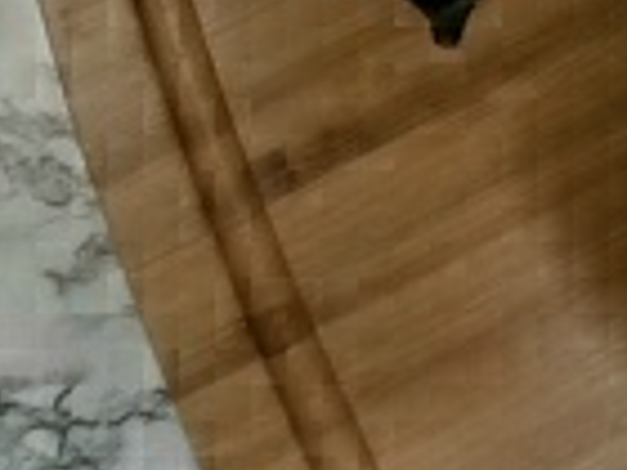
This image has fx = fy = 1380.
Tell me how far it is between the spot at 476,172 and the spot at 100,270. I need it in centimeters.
6.7 centimeters
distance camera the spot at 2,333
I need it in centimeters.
23.8 centimeters
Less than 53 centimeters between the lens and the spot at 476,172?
Yep
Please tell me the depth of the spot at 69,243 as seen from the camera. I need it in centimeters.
24.1 centimeters
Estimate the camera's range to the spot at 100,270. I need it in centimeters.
23.9 centimeters
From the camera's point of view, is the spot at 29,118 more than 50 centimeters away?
Nope
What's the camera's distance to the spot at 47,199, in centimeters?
24.3 centimeters
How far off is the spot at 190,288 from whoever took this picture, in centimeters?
21.9 centimeters
